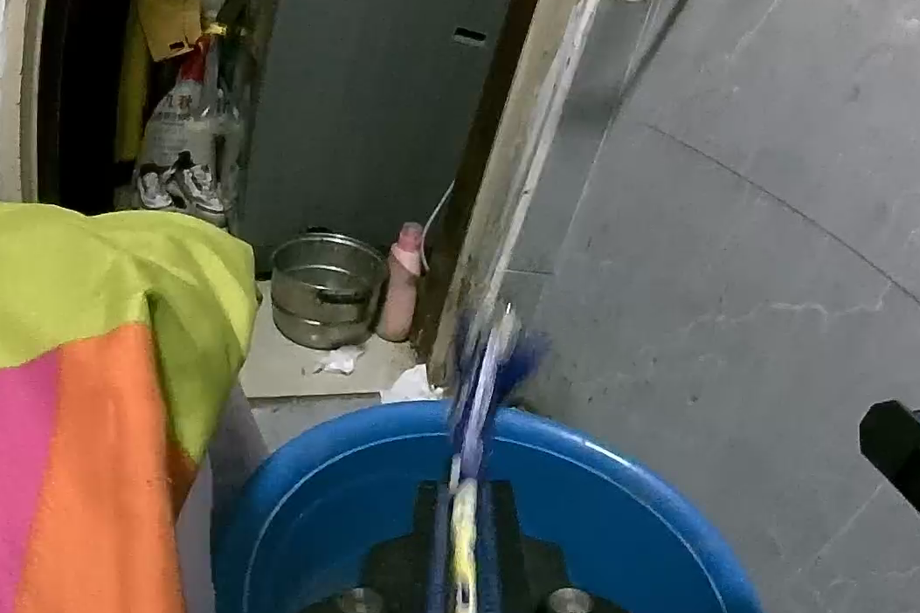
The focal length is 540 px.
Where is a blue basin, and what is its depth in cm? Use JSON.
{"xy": [628, 471], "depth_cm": 31.5}
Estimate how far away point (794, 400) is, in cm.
48.9
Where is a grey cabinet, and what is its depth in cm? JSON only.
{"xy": [368, 79], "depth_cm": 92.0}
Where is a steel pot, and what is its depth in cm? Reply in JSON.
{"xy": [328, 292], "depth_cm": 91.8}
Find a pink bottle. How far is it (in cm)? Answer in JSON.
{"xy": [404, 284], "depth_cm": 100.2}
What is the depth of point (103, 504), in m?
0.089
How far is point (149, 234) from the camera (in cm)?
18.8
